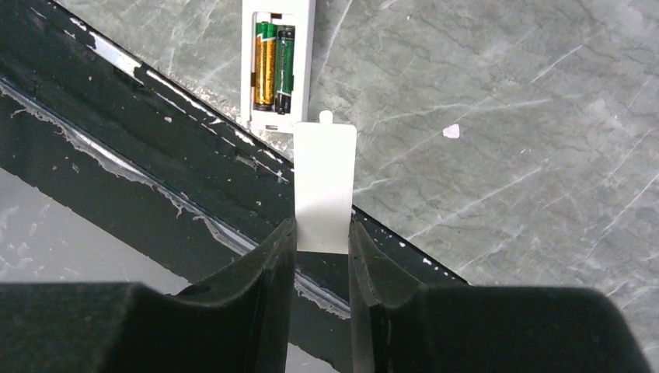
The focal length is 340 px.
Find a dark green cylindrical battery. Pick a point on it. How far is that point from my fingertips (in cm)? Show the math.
Where the fingertips would meet: pixel (322, 227), depth ≈ 14.9 cm
Dark green cylindrical battery: pixel (287, 30), depth ≈ 17.5 cm
Ahead = object depth − fingertip depth = 17.5 − 14.9 = 2.6 cm
Right of the fingertips ≈ -2.0 cm
Down from the fingertips ≈ -9.9 cm
Straight-line distance = √(ahead² + right² + down²) = √(2.6² + (-2.0)² + (-9.9)²) = 10.4 cm
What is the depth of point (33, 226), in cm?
24.1
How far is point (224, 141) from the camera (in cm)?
21.5
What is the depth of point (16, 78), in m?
0.213
